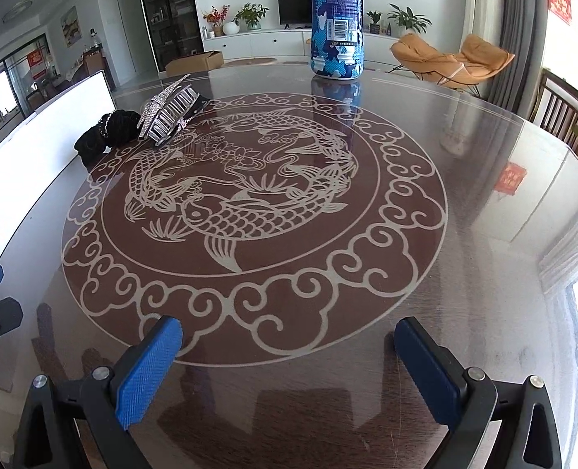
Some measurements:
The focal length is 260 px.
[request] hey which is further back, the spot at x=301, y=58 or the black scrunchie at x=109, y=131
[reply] the spot at x=301, y=58
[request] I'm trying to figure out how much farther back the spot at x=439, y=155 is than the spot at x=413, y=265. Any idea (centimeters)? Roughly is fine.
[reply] The gap is 7 cm.
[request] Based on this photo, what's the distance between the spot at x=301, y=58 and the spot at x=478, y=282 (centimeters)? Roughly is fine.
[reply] I get 285 cm.
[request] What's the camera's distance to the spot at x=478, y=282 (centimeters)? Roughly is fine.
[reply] The depth is 12 cm.
